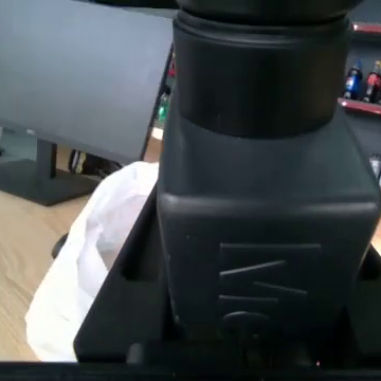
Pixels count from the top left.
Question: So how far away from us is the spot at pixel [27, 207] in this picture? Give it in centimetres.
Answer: 62.5 centimetres

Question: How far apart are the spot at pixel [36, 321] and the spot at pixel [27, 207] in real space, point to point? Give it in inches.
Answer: 13.8 inches

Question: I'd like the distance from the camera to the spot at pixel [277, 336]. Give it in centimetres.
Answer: 7.4 centimetres

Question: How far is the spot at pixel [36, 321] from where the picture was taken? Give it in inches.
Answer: 12.6 inches

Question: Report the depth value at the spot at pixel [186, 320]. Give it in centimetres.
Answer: 7.2 centimetres

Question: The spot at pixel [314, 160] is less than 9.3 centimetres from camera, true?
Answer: yes

